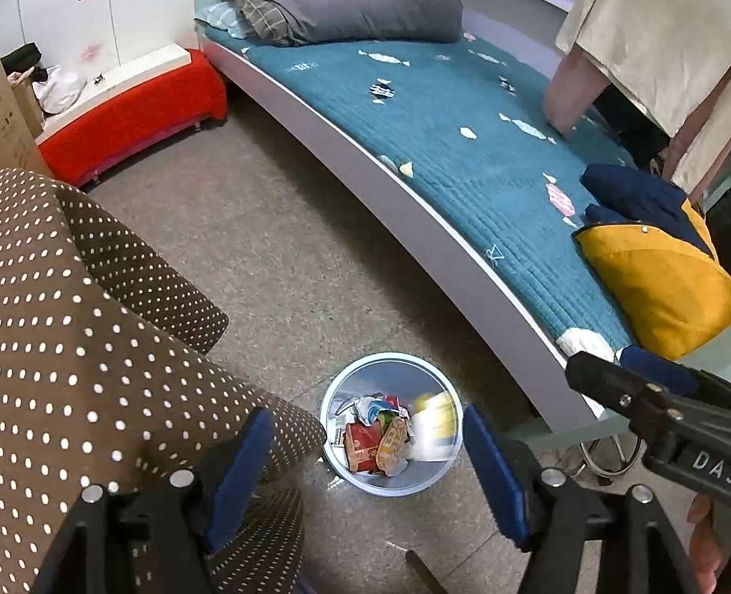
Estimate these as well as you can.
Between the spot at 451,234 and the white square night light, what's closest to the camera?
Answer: I can't answer that: there isn't a white square night light in the photo.
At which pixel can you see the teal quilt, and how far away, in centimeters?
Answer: 444,142, 64 centimetres
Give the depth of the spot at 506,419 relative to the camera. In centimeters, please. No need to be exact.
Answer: It's about 81 centimetres away.
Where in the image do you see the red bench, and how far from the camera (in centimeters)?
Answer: 141,114, 92 centimetres
